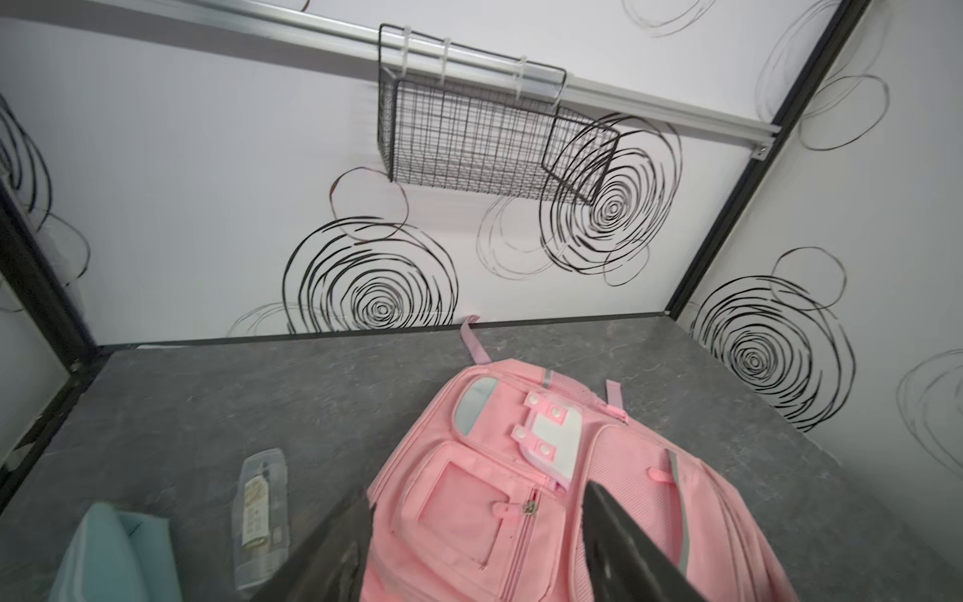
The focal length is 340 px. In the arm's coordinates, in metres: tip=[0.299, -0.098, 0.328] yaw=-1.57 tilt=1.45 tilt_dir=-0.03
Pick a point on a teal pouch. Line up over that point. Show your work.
Teal pouch: pixel (109, 552)
Where the gripper would land: below the image
Offset right in the image ≈ -0.253 m
Offset up in the image ≈ 0.077 m
Image right, in the arm's axes = (cos(yaw), sin(yaw)) = (cos(-1.57), sin(-1.57)) = (0.001, -1.000)
Image up, in the arm's axes = (-sin(yaw), cos(yaw)) = (1.000, 0.001)
Move = offset right × image right + offset up × image up = -0.253 × (0.001, -1.000) + 0.077 × (1.000, 0.001) = (0.077, 0.253) m
Target = tip + move = (0.299, -0.098) + (0.077, 0.253) = (0.376, 0.155) m
Length of the move = √(0.077² + 0.253²) = 0.264 m
Already lined up (within 0.02 m)? 0.264 ≥ 0.02, so no
